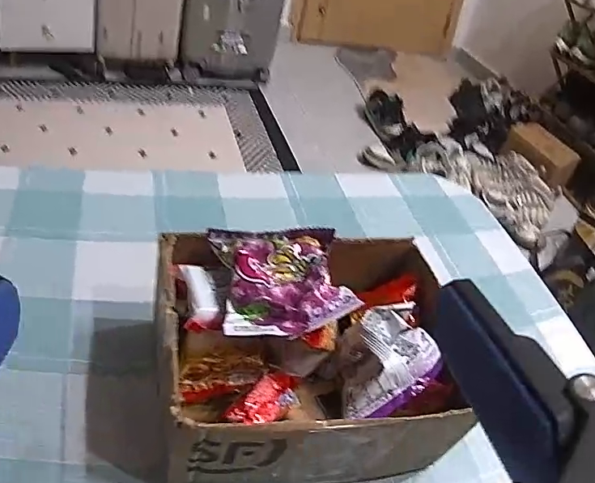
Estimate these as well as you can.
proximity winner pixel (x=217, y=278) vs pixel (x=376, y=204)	pixel (x=217, y=278)
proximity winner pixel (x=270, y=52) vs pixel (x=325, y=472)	pixel (x=325, y=472)
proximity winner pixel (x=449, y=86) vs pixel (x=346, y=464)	pixel (x=346, y=464)
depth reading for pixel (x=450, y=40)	277.5cm
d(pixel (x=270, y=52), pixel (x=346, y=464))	173.7cm
